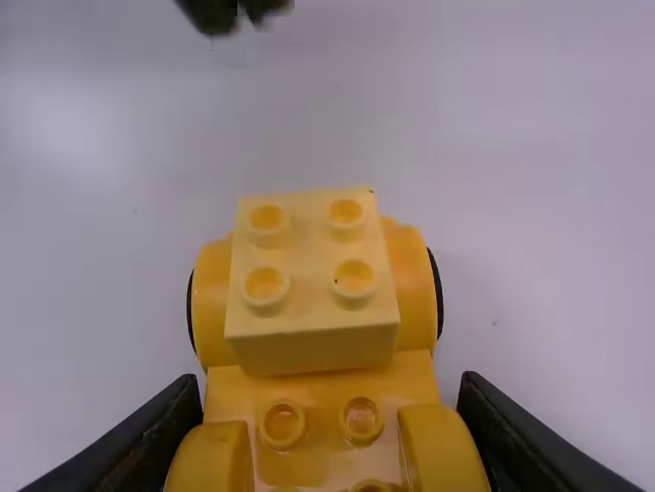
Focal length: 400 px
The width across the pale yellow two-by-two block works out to 3.3 centimeters.
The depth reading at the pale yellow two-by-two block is 8.3 centimeters.
